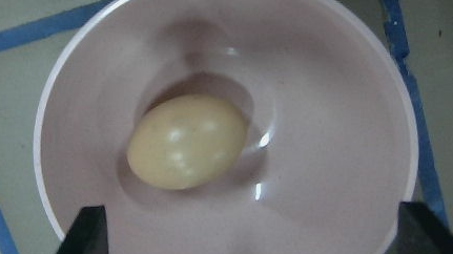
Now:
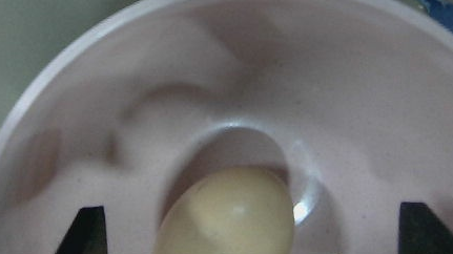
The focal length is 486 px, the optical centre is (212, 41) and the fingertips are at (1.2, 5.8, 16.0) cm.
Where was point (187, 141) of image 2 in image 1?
[197, 65]
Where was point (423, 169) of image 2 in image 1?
[335, 166]
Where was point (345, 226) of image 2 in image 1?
[264, 176]
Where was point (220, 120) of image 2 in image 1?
[226, 64]
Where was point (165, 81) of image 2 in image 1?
[208, 19]
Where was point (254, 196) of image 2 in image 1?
[225, 123]
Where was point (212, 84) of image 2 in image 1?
[236, 38]
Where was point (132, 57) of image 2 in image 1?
out of view
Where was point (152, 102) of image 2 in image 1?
[192, 27]
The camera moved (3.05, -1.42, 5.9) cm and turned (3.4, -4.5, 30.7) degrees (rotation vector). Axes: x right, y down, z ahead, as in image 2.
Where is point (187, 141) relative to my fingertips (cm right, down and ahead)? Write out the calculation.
In image 1: (197, 65)
Lens distortion: small
With the camera's turn undone = (197, 65) rotated by (-3.4, 4.5, -30.7) degrees = (255, 87)
Shift in x = 255 - 187 = 68 px
Pixels from centre = 255 - 212 = 43 px
Depth = (focal length * move right - pixels from centre * move ahead) / shift = (486 * 3.05 - 43 * 5.9) / 68 = (1482.3 - 253.7) / 68 = 1228.6 / 68 = 18.1 cm
Right of the camera = (x - centre x) * depth / focal length = (187 - 212) * 18.1 / 486 = -0.9 cm
Down from the camera = (y - centre y) * depth / focal length = (141 - 41) * 18.1 / 486 = 3.7 cm
From the fingertips = (right, down, depth) - fingertips = (-0.9, 3.7, 18.1) - (1.2, 5.8, 16.0) = (-2.1, -2.1, 2.1) cm
If I closed now, would that point be between the fingertips? no
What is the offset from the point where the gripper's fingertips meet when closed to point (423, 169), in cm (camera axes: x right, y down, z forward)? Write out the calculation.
In image 1: (335, 166)
Lens distortion: small
With the camera's turn undone = (335, 166) rotated by (-3.4, 4.5, -30.7) degrees = (433, 105)
Shift in y = 105 - 169 = -64 px
Pixels from centre = 105 - 41 = 64 px
Depth = (focal length * move down - pixels from centre * move ahead) / shift = (486 * (-1.42) - 64 * 5.9) / (-64) = (-690.12 - 377.6) / (-64) = -1067.72 / (-64) = 16.7 cm
Right of the camera = (x - centre x) * depth / focal length = (423 - 212) * 16.7 / 486 = 7.3 cm
Down from the camera = (y - centre y) * depth / focal length = (169 - 41) * 16.7 / 486 = 4.4 cm
From the fingertips = (right, down, depth) - fingertips = (7.3, 4.4, 16.7) - (1.2, 5.8, 16.0) = (6.1, -1.4, 0.7) cm
If I closed now, would that point be between the fingertips? no
